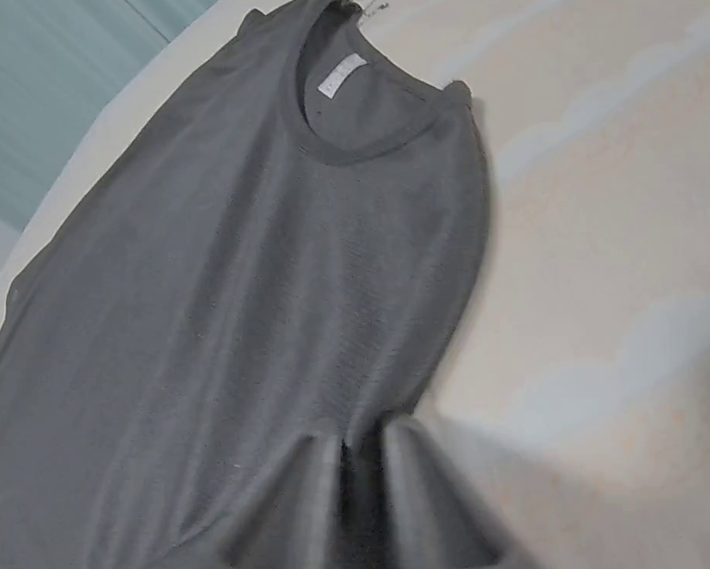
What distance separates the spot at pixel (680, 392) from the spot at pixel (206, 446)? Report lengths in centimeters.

Around 13.4 centimeters, point to point.

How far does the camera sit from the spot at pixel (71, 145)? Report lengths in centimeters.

Approximately 162.6 centimeters.

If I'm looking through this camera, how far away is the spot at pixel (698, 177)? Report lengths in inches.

Depth: 3.3 inches.

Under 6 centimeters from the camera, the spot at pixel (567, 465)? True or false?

False

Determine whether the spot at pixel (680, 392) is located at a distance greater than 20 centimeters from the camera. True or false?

False

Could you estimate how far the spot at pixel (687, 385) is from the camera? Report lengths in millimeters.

The camera is 71 millimeters from the spot at pixel (687, 385).

